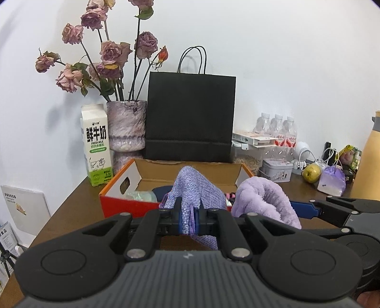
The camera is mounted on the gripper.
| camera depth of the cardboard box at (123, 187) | 39.6cm |
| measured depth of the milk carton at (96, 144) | 44.4cm |
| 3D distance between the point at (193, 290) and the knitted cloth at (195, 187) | 10.1cm |
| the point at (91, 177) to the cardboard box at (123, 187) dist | 13.9cm |
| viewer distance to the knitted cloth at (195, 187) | 14.0cm |
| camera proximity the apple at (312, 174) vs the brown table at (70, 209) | the brown table |
